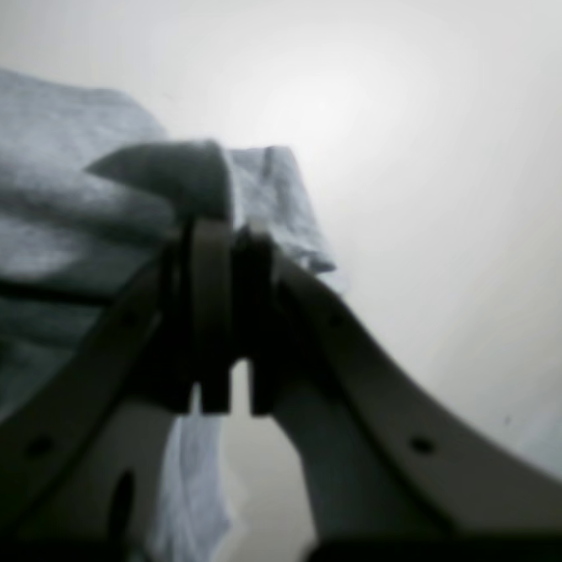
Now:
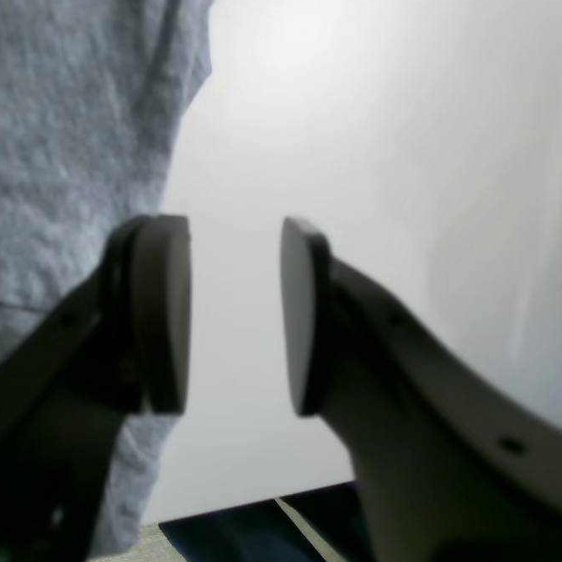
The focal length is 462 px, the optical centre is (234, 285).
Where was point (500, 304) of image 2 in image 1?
hidden
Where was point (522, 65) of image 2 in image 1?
[462, 237]
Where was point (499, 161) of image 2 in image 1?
[439, 320]
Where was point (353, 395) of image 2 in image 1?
on the gripper
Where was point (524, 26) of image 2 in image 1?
[465, 205]
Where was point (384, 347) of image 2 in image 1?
on the gripper
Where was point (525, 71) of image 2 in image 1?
[465, 242]
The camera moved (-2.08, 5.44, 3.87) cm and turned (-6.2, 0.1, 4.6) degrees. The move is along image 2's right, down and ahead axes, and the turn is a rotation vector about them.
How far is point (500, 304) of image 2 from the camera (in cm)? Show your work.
Match in image 1: hidden, so can't triangulate
Depth by eye ≈ 30.6 cm
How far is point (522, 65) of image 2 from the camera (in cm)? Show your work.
Match in image 1: (462, 237)
Lens distortion: small
Corrected for the turn = (462, 237) rotated by (6.2, -0.1, -4.6) degrees = (459, 167)
Shift in y = 167 - 65 = 102 px
Pixels from centre = 167 - 285 = -118 px
Depth = (focal length * move down - pixels from centre * move ahead) / shift = (462 * 5.44 - (-118) * 3.87) / 102 = (2513.28 - (-456.66)) / 102 = 2969.94 / 102 = 29.1 cm
